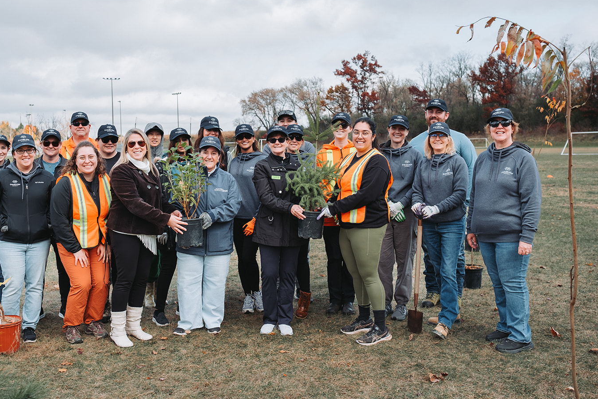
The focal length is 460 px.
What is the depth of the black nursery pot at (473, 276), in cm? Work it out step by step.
Edge pixels: (473, 264), (473, 288)
True size ≈ 31.1 cm
Apparent size = 288 - 264 = 24 px
Distance = focal length × true size / apparent size = 460 × 31.1 / 24 = 596.1 cm
